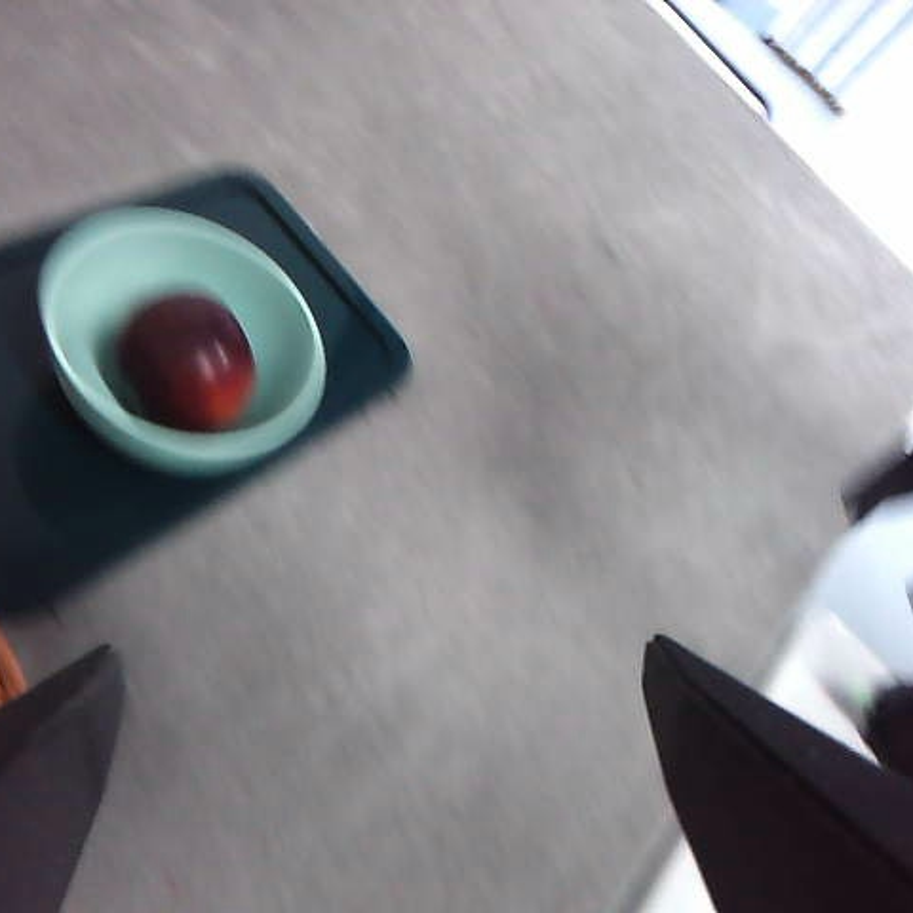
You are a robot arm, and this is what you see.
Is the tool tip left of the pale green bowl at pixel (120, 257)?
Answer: Nope
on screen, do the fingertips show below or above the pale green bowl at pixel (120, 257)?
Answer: Below
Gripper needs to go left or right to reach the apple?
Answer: Left
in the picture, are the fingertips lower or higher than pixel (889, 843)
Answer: Higher
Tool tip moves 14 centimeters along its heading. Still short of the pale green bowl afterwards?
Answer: Yep
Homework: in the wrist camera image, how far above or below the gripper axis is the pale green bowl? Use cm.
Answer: 1.7 centimeters up
